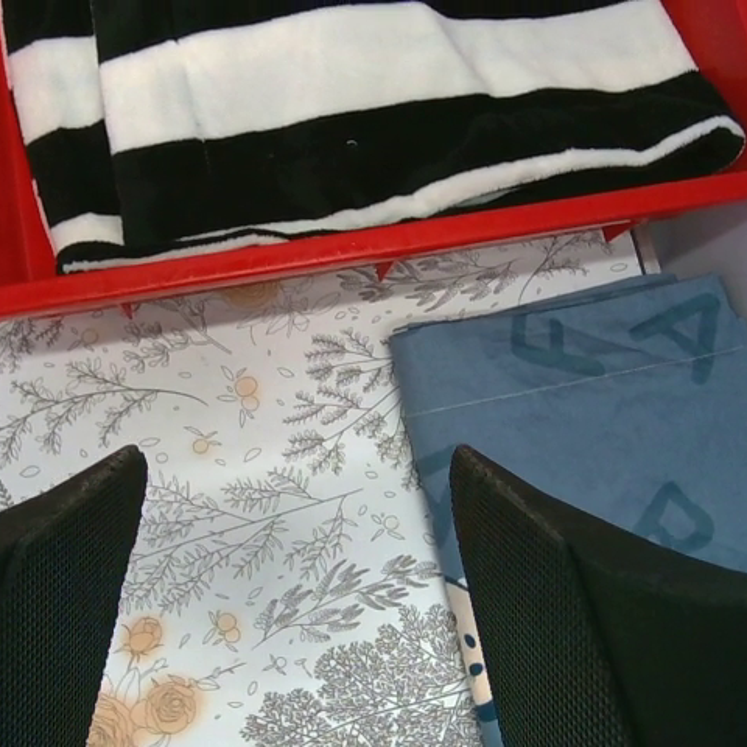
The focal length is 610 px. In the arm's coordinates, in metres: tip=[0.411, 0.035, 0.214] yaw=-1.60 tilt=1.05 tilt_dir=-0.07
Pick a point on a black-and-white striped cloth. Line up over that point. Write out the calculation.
Black-and-white striped cloth: pixel (198, 125)
Where the gripper would land: (276, 475)
Offset right in the picture ≈ -0.044 m
Offset up in the picture ≈ 0.183 m
Picture right, in the arm's axes = (cos(yaw), sin(yaw)) = (cos(-1.60), sin(-1.60)) = (-0.029, -1.000)
Picture up, in the arm's axes = (-sin(yaw), cos(yaw)) = (1.000, -0.029)
Move = offset right × picture right + offset up × picture up = -0.044 × (-0.029, -1.000) + 0.183 × (1.000, -0.029) = (0.184, 0.039) m
Goal = tip + move = (0.411, 0.035) + (0.184, 0.039) = (0.595, 0.074) m
Distance to move = √(0.184² + 0.039²) = 0.188 m
Lined up before the move (within 0.02 m)? 0.188 ≥ 0.02, so no
